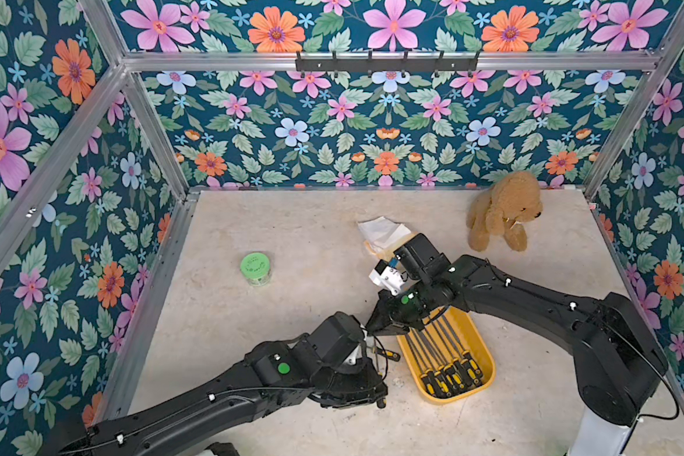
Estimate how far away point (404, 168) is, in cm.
121.4
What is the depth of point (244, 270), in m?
1.006
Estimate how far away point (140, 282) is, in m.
1.076
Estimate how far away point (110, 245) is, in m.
0.955
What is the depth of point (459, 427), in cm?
82.7
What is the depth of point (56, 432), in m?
0.425
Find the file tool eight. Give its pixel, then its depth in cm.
(394, 357), 90.0 cm
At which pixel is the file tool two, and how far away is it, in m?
(464, 368), 0.885 m
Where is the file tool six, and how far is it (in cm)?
(437, 375), 87.8 cm
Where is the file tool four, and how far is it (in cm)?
(452, 372), 86.9 cm
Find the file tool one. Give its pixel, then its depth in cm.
(472, 366), 88.5 cm
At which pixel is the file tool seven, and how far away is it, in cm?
(428, 374), 87.7 cm
